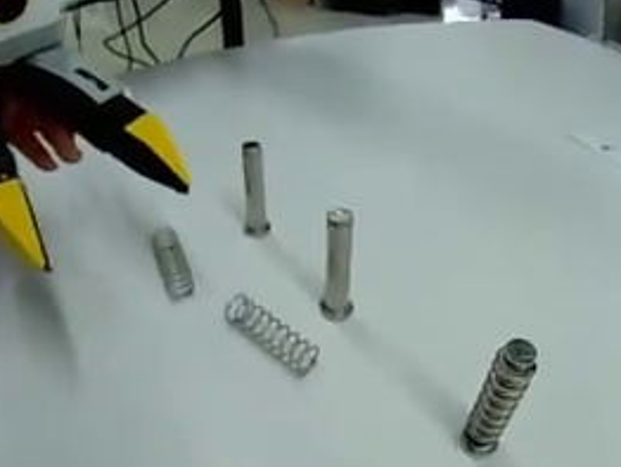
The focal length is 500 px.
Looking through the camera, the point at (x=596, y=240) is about 0.32 m away.
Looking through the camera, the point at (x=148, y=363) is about 0.22 m away.
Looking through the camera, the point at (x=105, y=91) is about 0.26 m away.
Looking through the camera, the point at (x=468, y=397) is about 0.21 m away.
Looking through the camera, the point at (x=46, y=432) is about 0.19 m away.
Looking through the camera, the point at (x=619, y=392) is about 0.21 m away.
